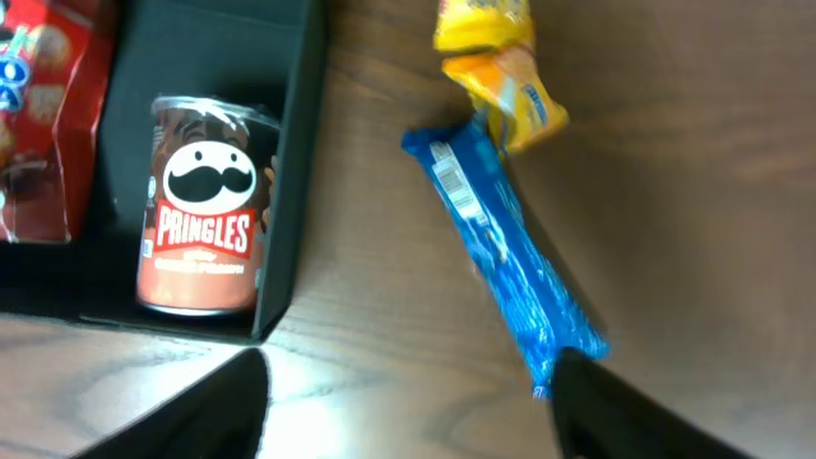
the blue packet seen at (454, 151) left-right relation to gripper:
Right.
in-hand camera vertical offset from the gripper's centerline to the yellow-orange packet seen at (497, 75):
Up 5 cm.
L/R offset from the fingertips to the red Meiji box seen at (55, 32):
Left 17 cm.
